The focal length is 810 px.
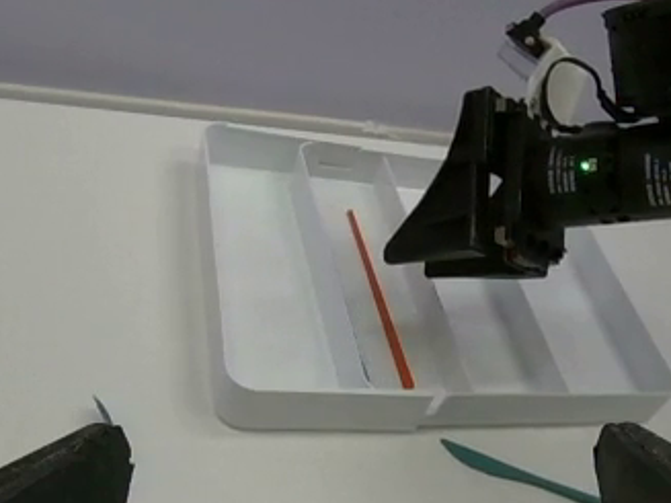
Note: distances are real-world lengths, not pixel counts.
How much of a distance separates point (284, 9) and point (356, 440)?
38.9cm

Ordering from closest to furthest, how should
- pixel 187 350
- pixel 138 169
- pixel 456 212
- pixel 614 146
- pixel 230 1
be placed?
pixel 614 146
pixel 456 212
pixel 187 350
pixel 138 169
pixel 230 1

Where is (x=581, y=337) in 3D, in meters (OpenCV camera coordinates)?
(0.206, 0.072, 0.655)

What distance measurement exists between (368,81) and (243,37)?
0.13 m

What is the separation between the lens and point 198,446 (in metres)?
0.48

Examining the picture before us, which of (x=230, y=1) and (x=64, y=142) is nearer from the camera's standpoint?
(x=64, y=142)

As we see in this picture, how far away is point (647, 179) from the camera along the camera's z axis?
43.9 centimetres

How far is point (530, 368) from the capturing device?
60.6cm

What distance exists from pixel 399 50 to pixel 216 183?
23.1 cm

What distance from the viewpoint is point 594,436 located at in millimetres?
578

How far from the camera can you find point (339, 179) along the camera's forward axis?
71.4 cm

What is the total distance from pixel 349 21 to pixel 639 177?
373mm

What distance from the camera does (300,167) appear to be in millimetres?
686

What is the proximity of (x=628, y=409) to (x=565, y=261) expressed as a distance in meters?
0.18

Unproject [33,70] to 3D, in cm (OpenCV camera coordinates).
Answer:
(-25.1, -14.8, 71.0)

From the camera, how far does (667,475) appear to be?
107 mm

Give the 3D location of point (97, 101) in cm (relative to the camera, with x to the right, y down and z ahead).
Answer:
(-20.1, -12.5, 71.7)

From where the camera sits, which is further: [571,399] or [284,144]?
[284,144]

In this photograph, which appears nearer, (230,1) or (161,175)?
(161,175)

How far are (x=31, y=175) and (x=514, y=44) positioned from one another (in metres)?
0.36

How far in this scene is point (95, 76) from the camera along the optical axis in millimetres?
726

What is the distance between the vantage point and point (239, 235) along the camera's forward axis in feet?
2.07

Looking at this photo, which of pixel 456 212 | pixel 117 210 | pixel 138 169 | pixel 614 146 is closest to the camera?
pixel 614 146
